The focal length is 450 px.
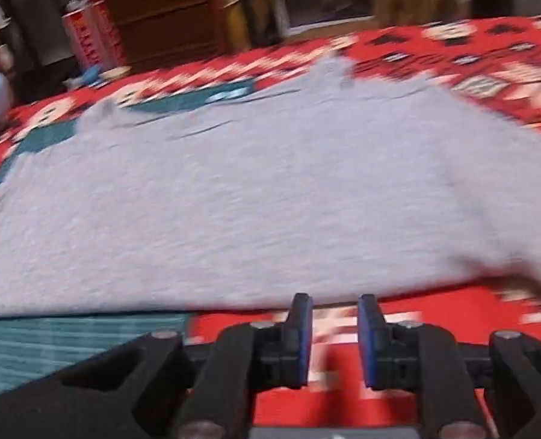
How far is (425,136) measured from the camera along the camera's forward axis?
286mm

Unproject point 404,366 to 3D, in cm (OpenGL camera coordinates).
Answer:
(2.7, -3.1, -8.8)

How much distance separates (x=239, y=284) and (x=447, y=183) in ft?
0.44

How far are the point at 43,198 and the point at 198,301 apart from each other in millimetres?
212

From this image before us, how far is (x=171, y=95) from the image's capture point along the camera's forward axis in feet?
1.49

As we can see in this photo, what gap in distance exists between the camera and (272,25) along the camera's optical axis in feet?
5.65

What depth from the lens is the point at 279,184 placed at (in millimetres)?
289

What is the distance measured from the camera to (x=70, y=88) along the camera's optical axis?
204.0cm

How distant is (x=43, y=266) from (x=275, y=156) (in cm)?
18.7

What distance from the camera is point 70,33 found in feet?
6.12

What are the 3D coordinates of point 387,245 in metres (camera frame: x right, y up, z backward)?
(0.062, -0.014, -0.232)

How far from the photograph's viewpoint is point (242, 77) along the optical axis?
0.45 m

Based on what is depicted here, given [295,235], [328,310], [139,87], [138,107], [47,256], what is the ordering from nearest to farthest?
[328,310] < [295,235] < [47,256] < [138,107] < [139,87]

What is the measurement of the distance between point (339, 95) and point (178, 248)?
0.17 m

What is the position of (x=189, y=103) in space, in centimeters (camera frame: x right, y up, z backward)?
(-8.1, 11.3, -42.6)

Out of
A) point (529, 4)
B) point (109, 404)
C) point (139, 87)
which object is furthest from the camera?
point (529, 4)

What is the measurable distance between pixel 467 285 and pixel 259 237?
12.0 centimetres

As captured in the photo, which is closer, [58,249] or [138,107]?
[58,249]

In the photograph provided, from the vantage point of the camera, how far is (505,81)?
32.4cm

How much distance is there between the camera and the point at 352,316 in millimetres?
210

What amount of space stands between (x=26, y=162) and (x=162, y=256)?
24.2cm

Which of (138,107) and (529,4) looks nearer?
(138,107)
